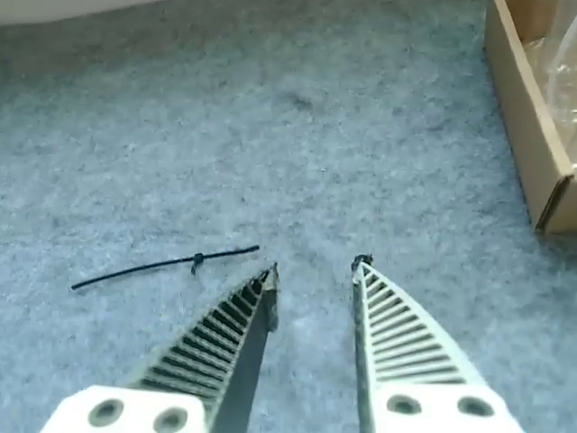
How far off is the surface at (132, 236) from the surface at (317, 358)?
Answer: 13.4 cm
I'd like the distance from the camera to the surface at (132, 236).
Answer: 24.4 cm
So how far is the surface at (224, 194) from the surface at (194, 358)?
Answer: 16.0 cm
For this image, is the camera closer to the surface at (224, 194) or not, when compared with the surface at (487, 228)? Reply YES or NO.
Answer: NO
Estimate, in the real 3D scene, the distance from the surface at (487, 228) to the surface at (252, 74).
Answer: 20.3 cm
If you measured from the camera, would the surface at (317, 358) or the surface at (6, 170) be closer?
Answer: the surface at (317, 358)
